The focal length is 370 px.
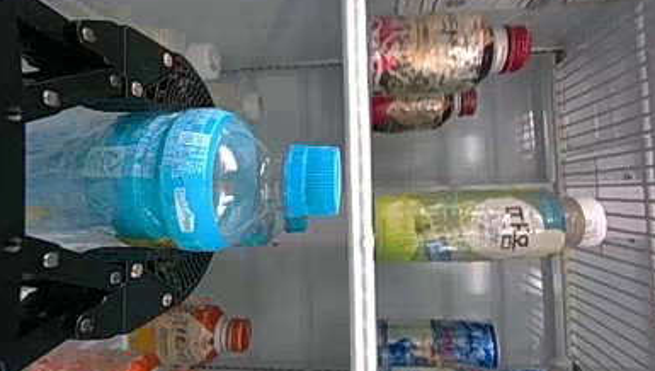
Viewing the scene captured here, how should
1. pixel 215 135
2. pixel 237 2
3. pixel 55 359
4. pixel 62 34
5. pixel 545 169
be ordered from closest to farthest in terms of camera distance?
1. pixel 62 34
2. pixel 215 135
3. pixel 55 359
4. pixel 237 2
5. pixel 545 169

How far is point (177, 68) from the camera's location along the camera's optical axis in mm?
159

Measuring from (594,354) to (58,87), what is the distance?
0.631 m

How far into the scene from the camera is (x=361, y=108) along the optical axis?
236 mm

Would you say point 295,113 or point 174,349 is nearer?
point 174,349

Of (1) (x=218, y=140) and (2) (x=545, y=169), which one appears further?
(2) (x=545, y=169)

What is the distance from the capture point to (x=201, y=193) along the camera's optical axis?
0.456 ft

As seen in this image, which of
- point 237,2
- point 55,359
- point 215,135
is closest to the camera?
point 215,135

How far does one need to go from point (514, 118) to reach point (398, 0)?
28.5cm

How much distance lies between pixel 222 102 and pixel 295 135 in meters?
0.179

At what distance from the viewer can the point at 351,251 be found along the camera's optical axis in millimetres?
235

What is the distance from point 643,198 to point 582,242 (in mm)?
155

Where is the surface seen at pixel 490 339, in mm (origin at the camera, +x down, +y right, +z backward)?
(165, 175, -395)

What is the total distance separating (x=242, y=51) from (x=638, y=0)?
46.6 cm

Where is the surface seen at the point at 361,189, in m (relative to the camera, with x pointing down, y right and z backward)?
(0.003, 0.022, -0.235)

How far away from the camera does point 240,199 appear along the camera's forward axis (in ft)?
0.504

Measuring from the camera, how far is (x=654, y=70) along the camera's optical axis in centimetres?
35.6

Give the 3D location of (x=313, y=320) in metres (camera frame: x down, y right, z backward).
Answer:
(0.214, -0.021, -0.590)

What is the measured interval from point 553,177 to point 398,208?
0.371m

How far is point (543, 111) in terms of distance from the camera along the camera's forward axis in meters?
0.547

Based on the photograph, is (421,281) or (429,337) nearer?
(429,337)

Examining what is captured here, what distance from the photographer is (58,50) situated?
0.112 metres

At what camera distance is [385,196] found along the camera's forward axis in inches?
11.82
